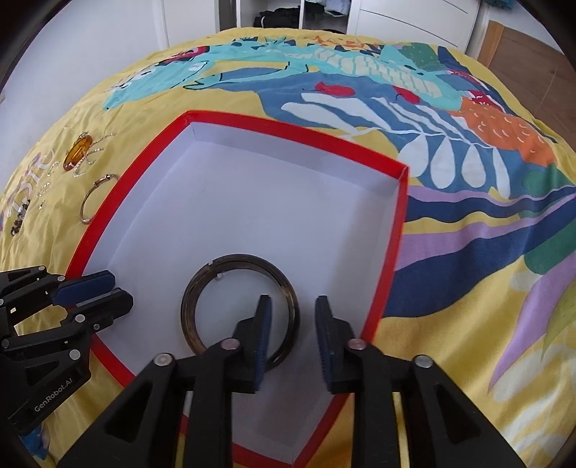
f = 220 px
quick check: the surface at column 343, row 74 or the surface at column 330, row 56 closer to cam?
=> The surface at column 343, row 74.
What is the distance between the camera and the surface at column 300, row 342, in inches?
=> 4.8in.
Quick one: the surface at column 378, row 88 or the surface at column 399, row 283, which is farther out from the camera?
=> The surface at column 378, row 88.
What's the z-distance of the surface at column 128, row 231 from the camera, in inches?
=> 6.1in.
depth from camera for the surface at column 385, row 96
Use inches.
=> 10.6in.
